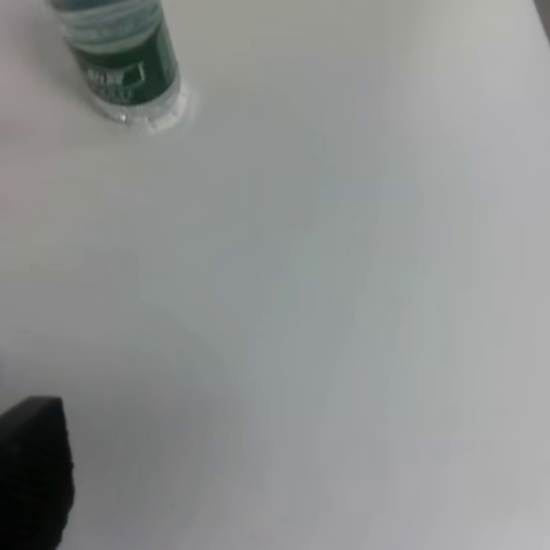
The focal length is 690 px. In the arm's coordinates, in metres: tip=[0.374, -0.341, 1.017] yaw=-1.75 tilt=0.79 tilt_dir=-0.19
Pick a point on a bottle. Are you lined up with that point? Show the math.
Bottle: pixel (118, 39)
Where the gripper would land if lowered straight down: (323, 532)
Offset right in the picture ≈ -0.114 m
Offset up in the picture ≈ 0.259 m
Picture right, in the arm's axes = (cos(yaw), sin(yaw)) = (cos(-1.75), sin(-1.75)) = (-0.178, -0.984)
Picture up, in the arm's axes = (-sin(yaw), cos(yaw)) = (0.984, -0.178)
Move = offset right × picture right + offset up × picture up = -0.114 × (-0.178, -0.984) + 0.259 × (0.984, -0.178) = (0.275, 0.066) m
New position = tip + move = (0.374, -0.341) + (0.275, 0.066) = (0.649, -0.275) m
Length of the move = √(0.275² + 0.066²) = 0.283 m
Lined up (within 0.02 m)? 0.283 ≥ 0.02, so no
